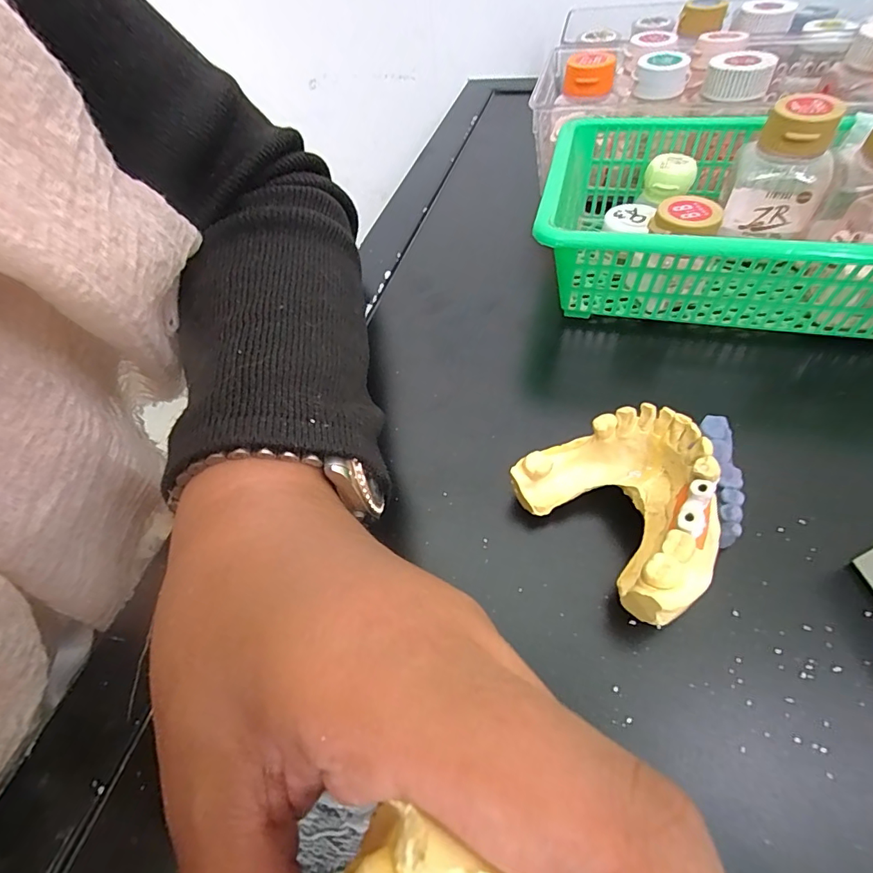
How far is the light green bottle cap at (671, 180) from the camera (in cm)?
25.0
